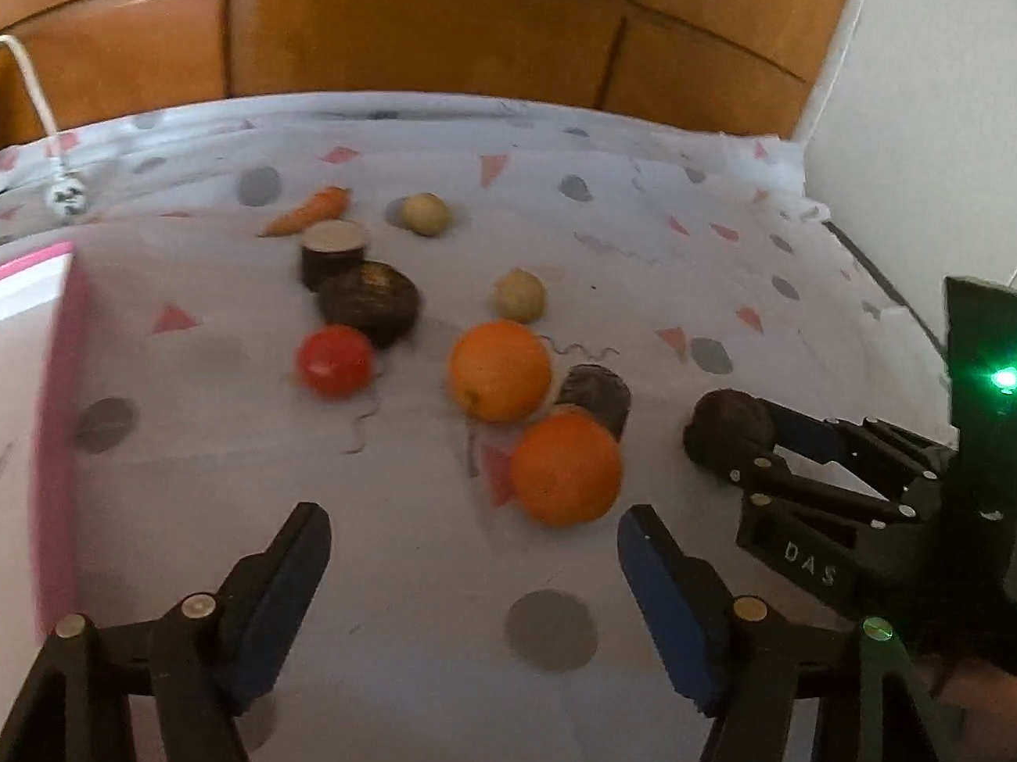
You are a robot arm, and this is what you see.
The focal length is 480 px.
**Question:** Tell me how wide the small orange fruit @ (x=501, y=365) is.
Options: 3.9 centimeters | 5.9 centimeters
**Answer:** 3.9 centimeters

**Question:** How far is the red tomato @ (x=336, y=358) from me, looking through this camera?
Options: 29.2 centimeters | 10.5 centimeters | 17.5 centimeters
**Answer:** 17.5 centimeters

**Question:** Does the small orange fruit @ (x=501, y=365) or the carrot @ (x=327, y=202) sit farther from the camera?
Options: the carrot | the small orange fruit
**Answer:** the carrot

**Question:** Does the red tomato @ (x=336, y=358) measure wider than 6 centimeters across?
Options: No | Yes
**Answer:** No

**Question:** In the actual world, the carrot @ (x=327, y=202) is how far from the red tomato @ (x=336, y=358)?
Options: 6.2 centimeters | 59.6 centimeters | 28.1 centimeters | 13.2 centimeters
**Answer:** 13.2 centimeters

